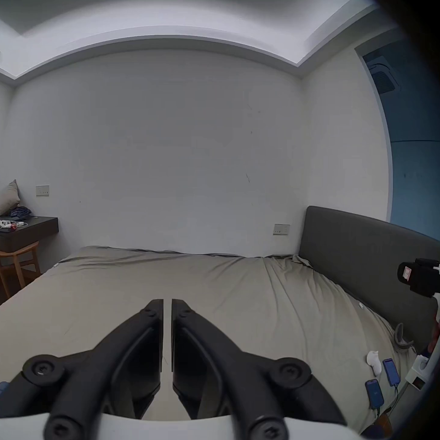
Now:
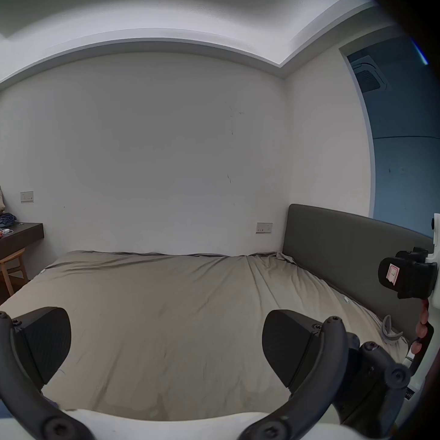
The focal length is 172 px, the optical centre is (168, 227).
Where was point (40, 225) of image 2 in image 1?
[55, 219]
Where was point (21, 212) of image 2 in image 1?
[36, 205]
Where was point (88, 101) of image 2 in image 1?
[105, 97]
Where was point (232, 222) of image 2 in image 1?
[249, 222]
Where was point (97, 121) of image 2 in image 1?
[114, 117]
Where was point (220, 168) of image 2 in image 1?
[239, 167]
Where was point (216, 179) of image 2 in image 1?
[234, 178]
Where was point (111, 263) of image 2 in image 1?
[126, 260]
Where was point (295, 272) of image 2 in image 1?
[311, 276]
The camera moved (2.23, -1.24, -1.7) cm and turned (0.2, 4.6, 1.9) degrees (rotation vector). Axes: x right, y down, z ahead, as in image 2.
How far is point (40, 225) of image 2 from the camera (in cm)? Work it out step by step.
In image 1: (55, 219)
Lens distortion: too large to triangulate
Depth ≈ 125.6 cm
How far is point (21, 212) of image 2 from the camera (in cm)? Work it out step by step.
In image 1: (36, 205)
Lens distortion: too large to triangulate
Depth ≈ 124.8 cm
